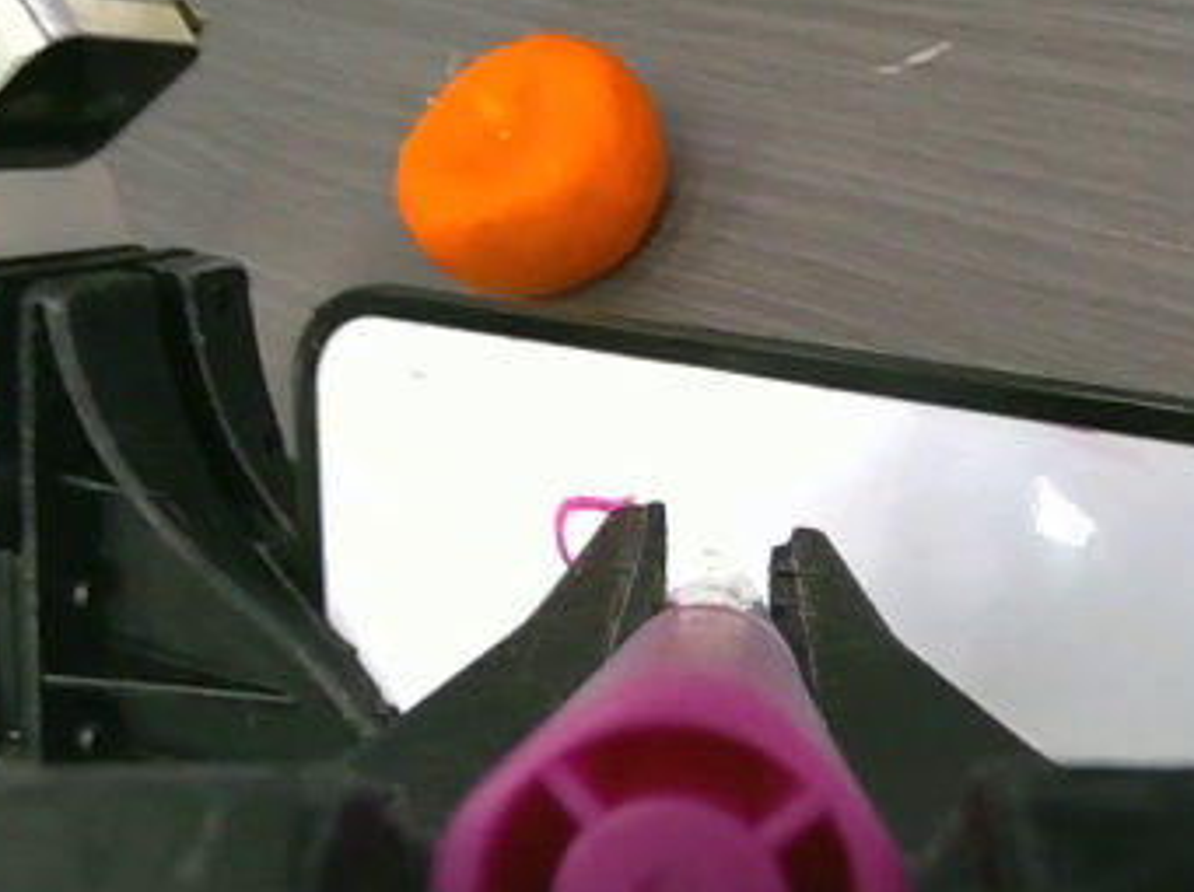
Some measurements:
width of the orange ... 81 millimetres
more distant of the orange / the magenta marker ... The orange
measured distance the magenta marker near [670, 883] to the orange near [530, 183] ... 356 millimetres
